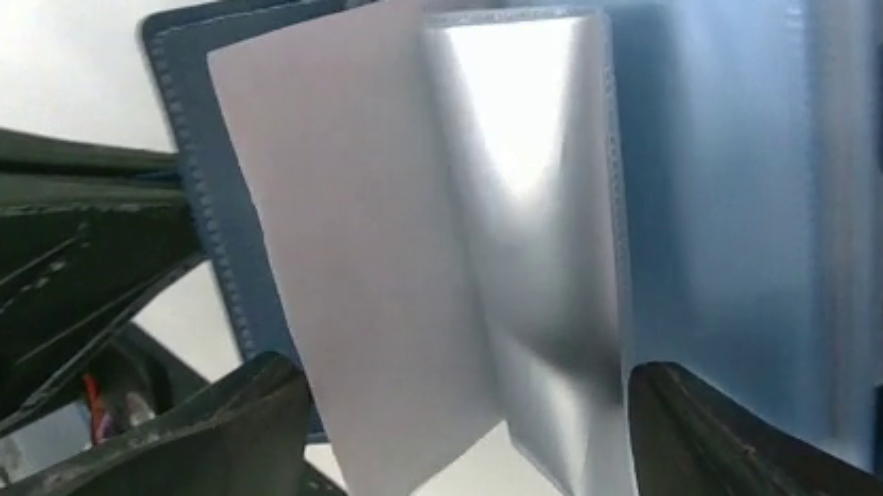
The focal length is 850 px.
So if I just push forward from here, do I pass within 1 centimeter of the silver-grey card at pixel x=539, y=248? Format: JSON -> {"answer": false}
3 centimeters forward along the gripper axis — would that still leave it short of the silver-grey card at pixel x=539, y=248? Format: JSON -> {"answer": false}
